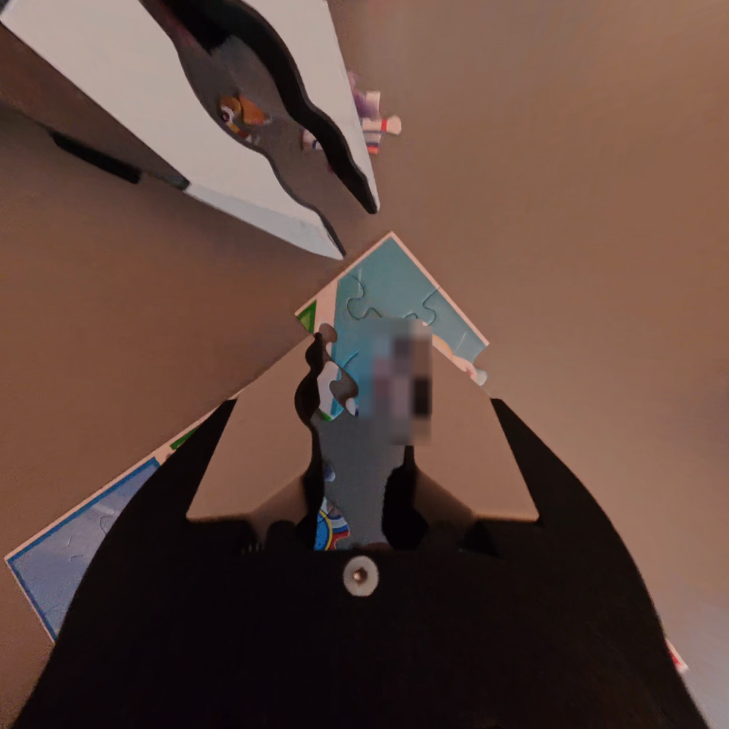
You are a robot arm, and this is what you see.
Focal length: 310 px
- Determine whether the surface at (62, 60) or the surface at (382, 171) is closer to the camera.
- the surface at (62, 60)
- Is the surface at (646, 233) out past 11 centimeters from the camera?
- yep
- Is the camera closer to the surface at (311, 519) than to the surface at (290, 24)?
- nope
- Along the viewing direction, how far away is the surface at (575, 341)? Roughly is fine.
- 15 centimeters
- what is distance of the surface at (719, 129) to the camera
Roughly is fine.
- 15 centimeters
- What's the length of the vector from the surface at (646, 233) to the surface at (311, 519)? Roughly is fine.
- 22 centimeters
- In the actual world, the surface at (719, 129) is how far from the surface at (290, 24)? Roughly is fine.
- 21 centimeters
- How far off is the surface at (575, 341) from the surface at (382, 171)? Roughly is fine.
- 13 centimeters
